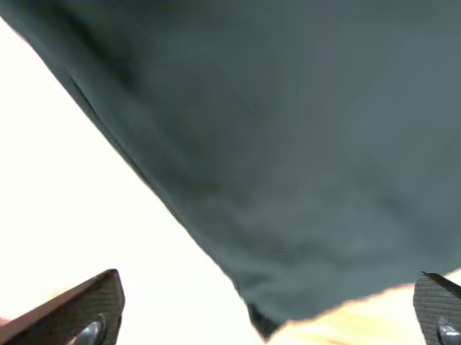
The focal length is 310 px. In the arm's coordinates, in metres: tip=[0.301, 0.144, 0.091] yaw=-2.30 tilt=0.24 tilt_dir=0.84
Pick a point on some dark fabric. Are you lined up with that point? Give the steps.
Dark fabric: pixel (350, 132)
Spot straight below the gripper: (317, 161)
Error right in the picture ≈ 0.017 m
Error up in the picture ≈ 0.019 m
Picture right, in the arm's axes = (cos(yaw), sin(yaw)) = (cos(-2.30), sin(-2.30)) = (-0.666, -0.746)
Picture up, in the arm's axes = (-sin(yaw), cos(yaw)) = (0.746, -0.666)
Move = error right · picture right + error up · picture up = 0.017 · (-0.666, -0.746) + 0.019 · (0.746, -0.666) = (0.003, -0.025) m
Target = tip + move = (0.301, 0.144) + (0.003, -0.025) = (0.304, 0.119) m
Distance to move = √(0.003² + (-0.025)²) = 0.025 m
Lined up (within 0.02 m)? 0.025 ≥ 0.02, so no
